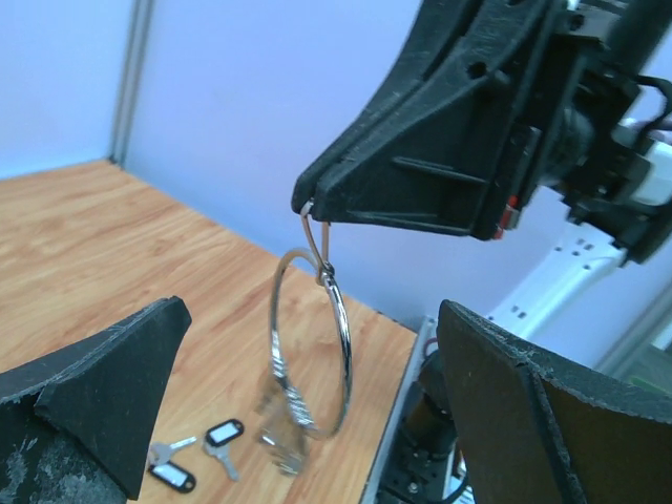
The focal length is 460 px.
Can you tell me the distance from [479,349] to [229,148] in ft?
2.72

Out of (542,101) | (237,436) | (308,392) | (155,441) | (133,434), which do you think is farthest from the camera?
(308,392)

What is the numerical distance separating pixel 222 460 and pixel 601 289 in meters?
0.63

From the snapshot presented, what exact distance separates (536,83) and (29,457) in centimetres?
20.5

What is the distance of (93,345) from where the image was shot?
0.10 metres

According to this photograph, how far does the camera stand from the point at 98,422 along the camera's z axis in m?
0.09

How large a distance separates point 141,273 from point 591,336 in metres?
0.72

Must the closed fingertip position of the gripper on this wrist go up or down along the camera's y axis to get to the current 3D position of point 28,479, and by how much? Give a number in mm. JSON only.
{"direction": "down", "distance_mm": 17}

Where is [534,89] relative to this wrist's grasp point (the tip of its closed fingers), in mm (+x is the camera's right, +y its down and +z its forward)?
(91, -85, 42)

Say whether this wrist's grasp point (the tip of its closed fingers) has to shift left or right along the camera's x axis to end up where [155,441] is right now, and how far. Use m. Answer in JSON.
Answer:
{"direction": "left", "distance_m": 0.168}

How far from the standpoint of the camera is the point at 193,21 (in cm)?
81.3

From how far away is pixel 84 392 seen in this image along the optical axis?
0.276 feet

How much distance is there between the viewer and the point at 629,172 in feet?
0.92

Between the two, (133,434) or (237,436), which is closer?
(133,434)

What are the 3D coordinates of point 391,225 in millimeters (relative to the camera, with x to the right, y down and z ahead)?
(21, -10, 176)

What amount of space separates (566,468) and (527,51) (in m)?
0.15

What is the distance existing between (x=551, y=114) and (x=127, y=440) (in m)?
0.19

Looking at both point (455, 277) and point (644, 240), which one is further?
point (455, 277)

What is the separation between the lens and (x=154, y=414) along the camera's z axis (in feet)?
0.41

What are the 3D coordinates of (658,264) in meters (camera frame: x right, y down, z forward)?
(0.483, 0.018, 0.702)

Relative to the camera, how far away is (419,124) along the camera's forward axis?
16.6 centimetres

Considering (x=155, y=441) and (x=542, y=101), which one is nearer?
(x=542, y=101)

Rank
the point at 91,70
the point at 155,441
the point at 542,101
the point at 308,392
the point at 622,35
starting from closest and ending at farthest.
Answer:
the point at 542,101
the point at 622,35
the point at 155,441
the point at 308,392
the point at 91,70

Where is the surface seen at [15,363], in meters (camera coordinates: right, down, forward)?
(-0.330, 0.115, 0.442)

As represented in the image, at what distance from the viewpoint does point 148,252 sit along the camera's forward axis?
2.270 ft

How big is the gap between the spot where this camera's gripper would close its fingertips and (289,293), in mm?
607

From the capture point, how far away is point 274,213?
2.917 feet
